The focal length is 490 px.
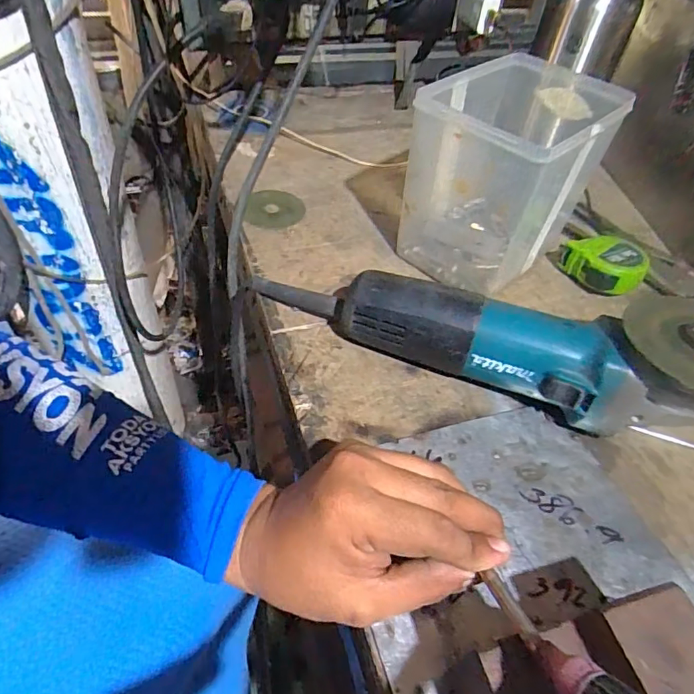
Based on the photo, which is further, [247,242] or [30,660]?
[247,242]

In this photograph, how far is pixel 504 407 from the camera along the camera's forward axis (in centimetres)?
38.0

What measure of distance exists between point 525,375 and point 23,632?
41.3cm

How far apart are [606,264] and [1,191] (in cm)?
73.7

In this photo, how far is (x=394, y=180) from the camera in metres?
0.592

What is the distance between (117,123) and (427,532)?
0.870 m

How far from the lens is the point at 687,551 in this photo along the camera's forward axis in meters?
0.313

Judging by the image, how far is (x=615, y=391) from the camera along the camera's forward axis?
325 millimetres

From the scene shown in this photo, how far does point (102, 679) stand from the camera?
0.375 meters

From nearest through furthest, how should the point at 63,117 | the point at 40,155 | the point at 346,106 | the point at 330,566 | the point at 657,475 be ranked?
1. the point at 330,566
2. the point at 657,475
3. the point at 63,117
4. the point at 40,155
5. the point at 346,106

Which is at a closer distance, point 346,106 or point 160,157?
point 346,106

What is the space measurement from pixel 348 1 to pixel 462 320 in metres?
0.464

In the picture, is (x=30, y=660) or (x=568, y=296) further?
(x=568, y=296)

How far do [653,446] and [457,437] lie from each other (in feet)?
0.487

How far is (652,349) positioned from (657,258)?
0.795ft

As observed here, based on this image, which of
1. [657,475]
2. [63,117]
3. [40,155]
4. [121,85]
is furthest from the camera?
[121,85]

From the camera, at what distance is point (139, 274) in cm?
88.4

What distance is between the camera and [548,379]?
1.128 feet

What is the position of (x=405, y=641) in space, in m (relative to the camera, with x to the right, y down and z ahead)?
(0.032, 0.161, 0.269)

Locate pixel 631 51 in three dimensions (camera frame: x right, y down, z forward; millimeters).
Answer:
(351, -365, 607)

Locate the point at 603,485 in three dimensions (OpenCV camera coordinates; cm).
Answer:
(17.7, 9.6, 33.9)

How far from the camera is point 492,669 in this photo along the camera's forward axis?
207 mm

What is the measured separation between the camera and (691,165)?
0.525 m
